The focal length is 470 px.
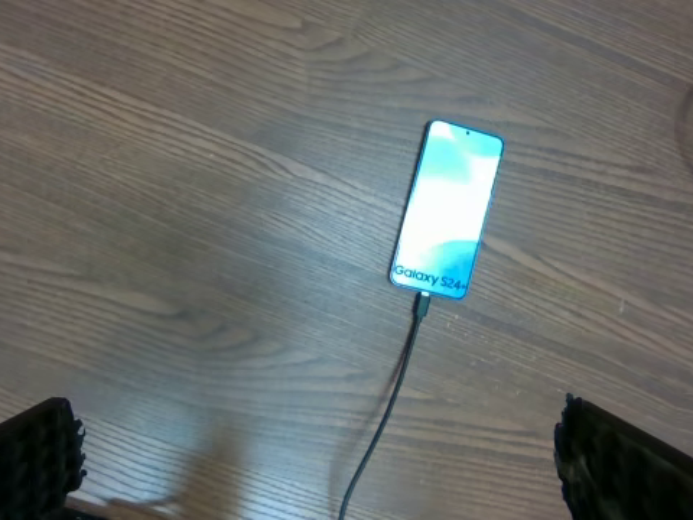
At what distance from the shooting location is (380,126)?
0.438 metres

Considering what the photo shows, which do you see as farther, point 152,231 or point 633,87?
point 633,87

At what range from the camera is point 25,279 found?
386mm

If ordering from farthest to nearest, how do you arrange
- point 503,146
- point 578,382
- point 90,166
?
1. point 578,382
2. point 503,146
3. point 90,166

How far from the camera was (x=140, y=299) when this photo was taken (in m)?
0.404

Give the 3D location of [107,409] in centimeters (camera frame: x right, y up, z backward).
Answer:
(-21.4, -13.4, -40.2)

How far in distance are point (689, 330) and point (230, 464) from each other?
0.473 meters

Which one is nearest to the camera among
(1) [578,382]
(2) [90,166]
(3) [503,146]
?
(2) [90,166]

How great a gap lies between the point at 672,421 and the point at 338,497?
347mm

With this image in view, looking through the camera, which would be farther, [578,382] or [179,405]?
[578,382]

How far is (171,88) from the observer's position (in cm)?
40.3

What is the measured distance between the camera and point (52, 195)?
0.388 meters

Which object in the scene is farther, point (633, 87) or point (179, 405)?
point (633, 87)

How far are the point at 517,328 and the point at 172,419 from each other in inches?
13.23

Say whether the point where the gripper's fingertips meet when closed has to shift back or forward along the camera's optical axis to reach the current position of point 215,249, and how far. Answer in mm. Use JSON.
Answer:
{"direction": "forward", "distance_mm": 320}

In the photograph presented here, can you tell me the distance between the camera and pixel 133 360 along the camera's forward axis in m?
0.405

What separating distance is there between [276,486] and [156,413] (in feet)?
0.425

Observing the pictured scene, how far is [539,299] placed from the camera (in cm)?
47.1

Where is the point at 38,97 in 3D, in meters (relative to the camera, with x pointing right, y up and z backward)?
(-0.267, 0.141, -0.383)

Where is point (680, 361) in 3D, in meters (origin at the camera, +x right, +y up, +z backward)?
(0.336, -0.103, -0.501)

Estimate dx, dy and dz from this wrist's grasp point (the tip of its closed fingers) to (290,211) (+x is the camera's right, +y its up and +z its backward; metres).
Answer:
(-0.042, 0.078, -0.331)

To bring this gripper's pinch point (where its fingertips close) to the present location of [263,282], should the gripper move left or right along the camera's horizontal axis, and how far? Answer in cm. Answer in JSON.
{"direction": "left", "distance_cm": 6.7}

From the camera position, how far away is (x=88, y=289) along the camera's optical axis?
0.396 m

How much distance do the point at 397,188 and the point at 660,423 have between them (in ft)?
1.182

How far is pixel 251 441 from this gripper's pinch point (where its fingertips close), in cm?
36.5

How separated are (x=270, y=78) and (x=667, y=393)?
1.637ft

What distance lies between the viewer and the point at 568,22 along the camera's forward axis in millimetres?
468
